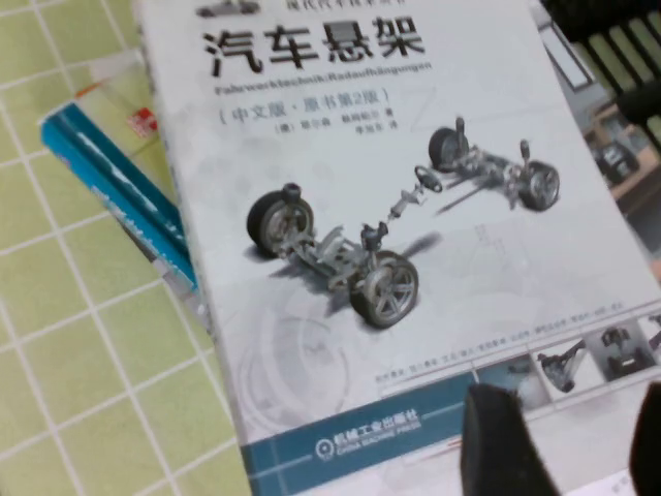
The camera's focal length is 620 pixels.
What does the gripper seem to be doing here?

It seems to be reaching toward a book lying on top of other items, perhaps to pick it up or move it.

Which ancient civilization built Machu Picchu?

Machu Picchu was built by the Inca civilization in the 15th century.

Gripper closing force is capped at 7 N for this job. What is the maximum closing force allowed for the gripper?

7 N

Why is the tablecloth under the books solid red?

It isn't red; it's yellow-green with pale grid lines.

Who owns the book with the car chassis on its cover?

Can't tell from the photo.

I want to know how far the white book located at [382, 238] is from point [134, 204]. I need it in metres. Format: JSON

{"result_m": 0.119}

